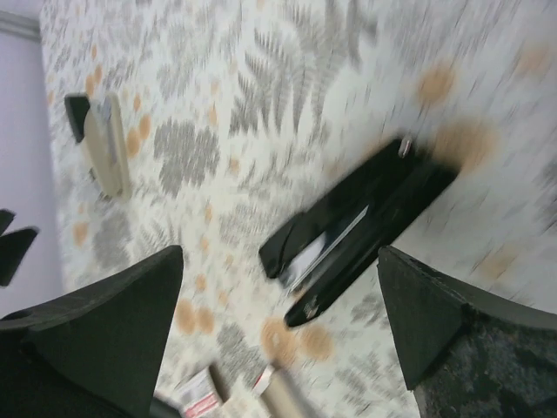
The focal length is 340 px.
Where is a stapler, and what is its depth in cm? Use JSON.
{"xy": [96, 124], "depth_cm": 45.0}
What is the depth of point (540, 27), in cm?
16.1
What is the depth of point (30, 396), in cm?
6.3
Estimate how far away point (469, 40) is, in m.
0.181
